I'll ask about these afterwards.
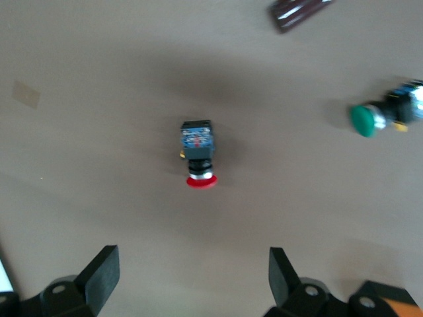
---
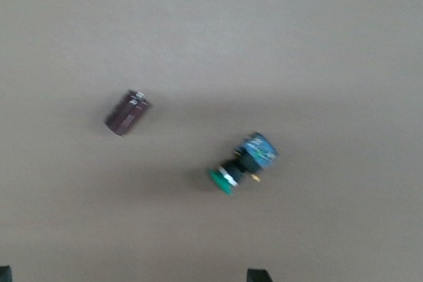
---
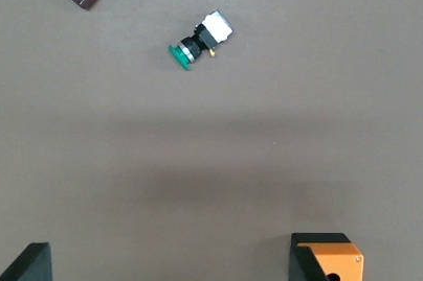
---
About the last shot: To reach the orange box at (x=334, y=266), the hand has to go right.
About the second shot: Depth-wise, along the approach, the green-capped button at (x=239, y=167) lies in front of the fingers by three hundred eleven millimetres.
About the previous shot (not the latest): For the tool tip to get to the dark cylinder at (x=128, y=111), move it twenty-three millimetres left, forty-eight millimetres up and three hundred fifteen millimetres forward.
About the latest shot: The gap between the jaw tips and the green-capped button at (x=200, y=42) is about three hundred sixty-six millimetres.
